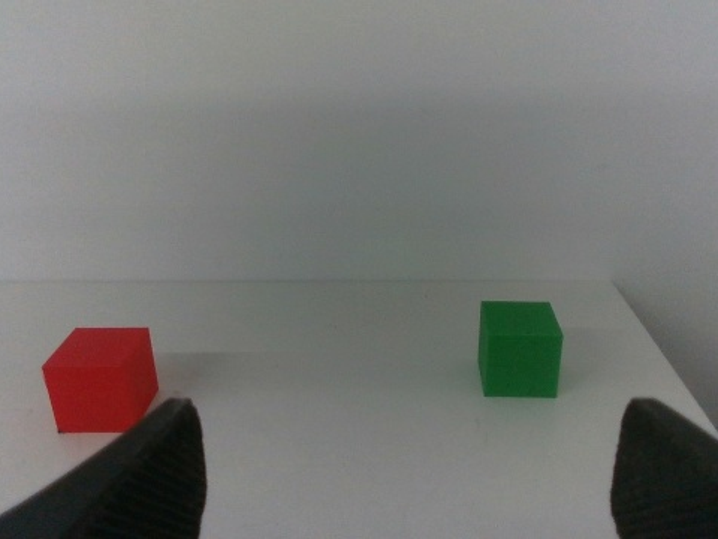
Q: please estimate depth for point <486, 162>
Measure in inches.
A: About 23.9 in from the camera.
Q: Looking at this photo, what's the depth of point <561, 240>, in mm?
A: It's about 634 mm away.
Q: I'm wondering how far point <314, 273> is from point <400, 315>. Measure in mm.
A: The distance is about 114 mm.
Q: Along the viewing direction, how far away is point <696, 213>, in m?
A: Roughly 0.617 m.
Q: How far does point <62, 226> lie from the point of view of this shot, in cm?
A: I'd say 64.0 cm.
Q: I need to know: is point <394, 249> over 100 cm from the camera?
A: No
